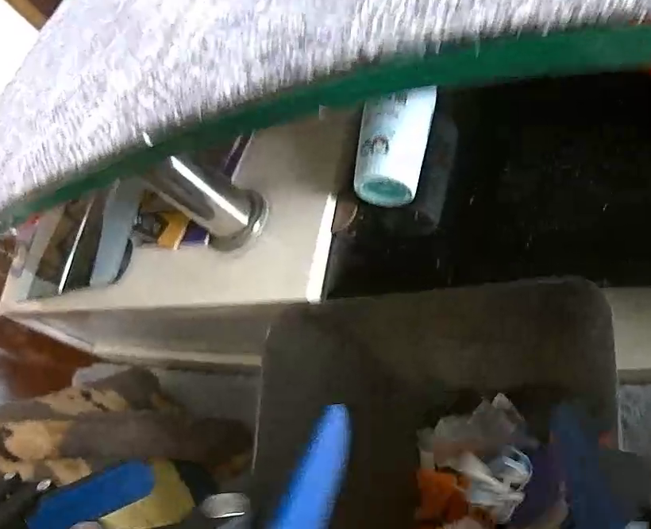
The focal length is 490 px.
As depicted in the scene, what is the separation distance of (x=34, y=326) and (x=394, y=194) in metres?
0.617

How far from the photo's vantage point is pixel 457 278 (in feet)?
0.844

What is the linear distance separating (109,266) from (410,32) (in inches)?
15.34

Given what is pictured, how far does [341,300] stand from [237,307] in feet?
0.309

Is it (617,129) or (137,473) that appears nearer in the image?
(137,473)

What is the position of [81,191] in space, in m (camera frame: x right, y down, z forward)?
(-0.102, -0.030, 0.181)

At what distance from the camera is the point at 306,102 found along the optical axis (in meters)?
0.114

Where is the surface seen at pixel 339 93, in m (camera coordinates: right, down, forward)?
(0.002, -0.039, 0.109)

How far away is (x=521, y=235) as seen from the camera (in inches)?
9.78

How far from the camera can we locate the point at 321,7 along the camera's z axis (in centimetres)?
12.1

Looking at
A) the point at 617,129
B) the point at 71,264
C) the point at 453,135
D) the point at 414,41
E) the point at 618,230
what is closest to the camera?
the point at 414,41

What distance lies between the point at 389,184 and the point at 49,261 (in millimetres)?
430

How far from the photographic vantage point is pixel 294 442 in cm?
25.5

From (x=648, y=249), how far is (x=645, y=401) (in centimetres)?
21.2

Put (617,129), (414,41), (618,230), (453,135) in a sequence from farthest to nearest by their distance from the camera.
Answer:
(453,135) → (617,129) → (618,230) → (414,41)

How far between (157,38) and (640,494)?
224mm

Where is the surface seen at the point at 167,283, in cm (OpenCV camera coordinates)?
(-12.8, 1.3, 37.7)

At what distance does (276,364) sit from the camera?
27.9 centimetres

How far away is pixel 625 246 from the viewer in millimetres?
216

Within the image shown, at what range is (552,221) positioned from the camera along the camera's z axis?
0.242 meters

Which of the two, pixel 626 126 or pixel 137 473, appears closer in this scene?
pixel 137 473

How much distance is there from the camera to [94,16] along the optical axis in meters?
0.333

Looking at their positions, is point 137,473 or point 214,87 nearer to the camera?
point 214,87
